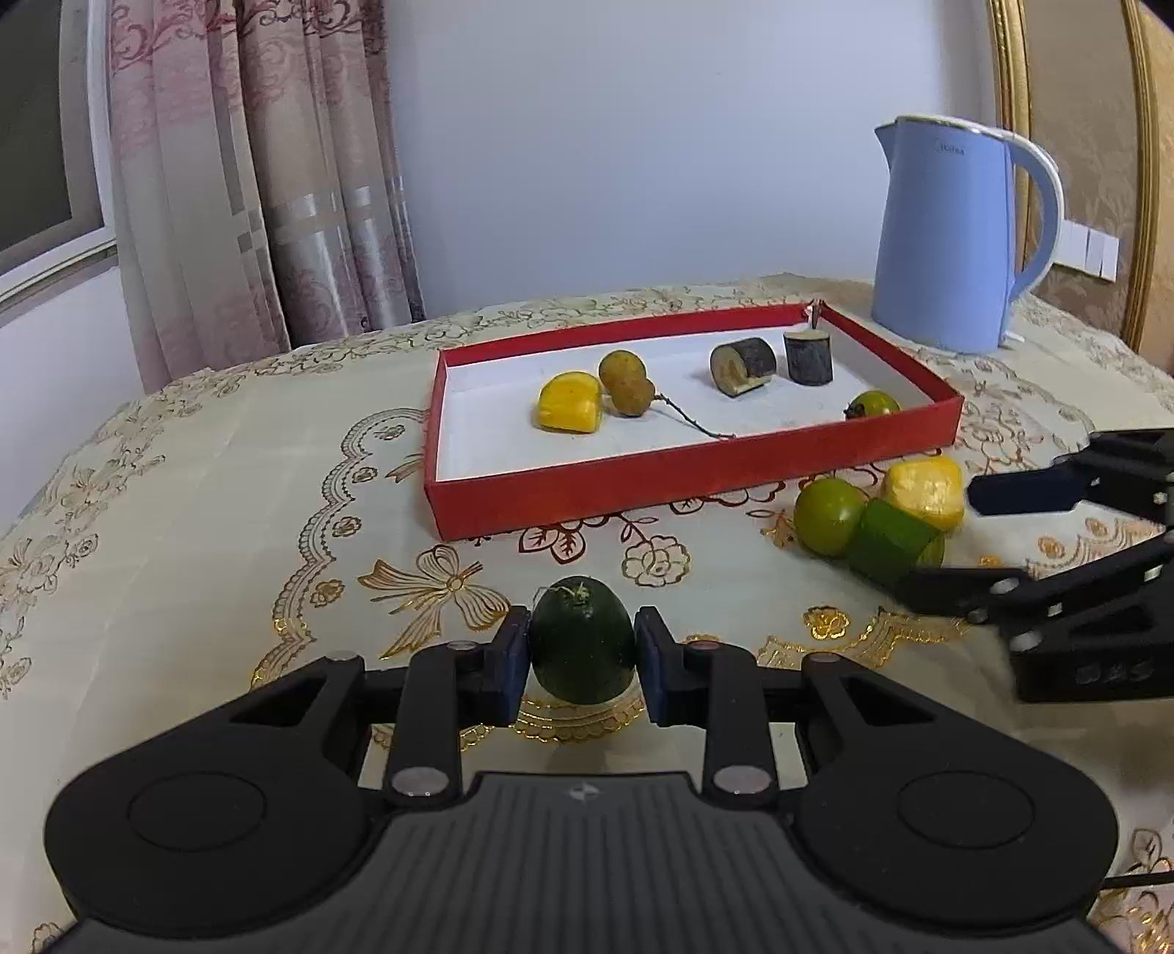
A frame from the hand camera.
How far is the yellow fruit near (572, 395) away from the blue electric kettle near (947, 282)? No need to be exact. Say it as you would aloud.
=> thirty-nine centimetres
how far away is the green fruit near (580, 627) from the camera in this shot
No need to be exact. Say it as you would aloud.
=> thirteen centimetres
Please work out how wide the yellow fruit near (572, 395) is. No need to be exact. Say it as you would aloud.
=> four centimetres
hey which is further back, the yellow fruit near (572, 395) or the red tray
=> the yellow fruit
How much distance separates the camera from the blue electric kettle? No need to be exact. Say it as you would aloud.
=> forty-one centimetres
